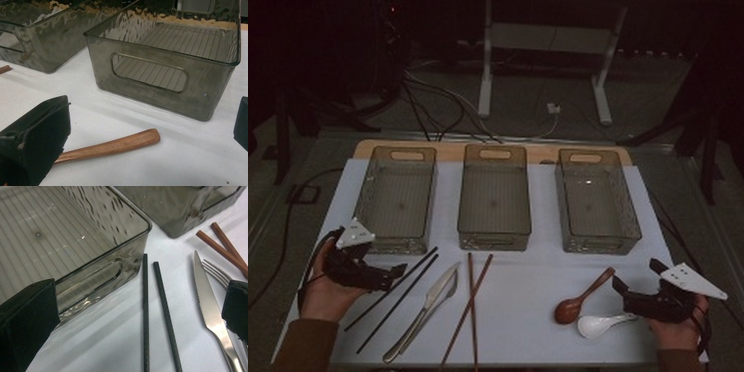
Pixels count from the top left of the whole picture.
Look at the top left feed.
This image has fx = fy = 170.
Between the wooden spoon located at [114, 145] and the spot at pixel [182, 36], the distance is 26.6 cm.
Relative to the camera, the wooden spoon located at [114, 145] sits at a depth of 16.2 cm.
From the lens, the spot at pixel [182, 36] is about 33.0 cm away.
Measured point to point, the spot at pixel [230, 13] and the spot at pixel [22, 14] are 42.3 cm apart.
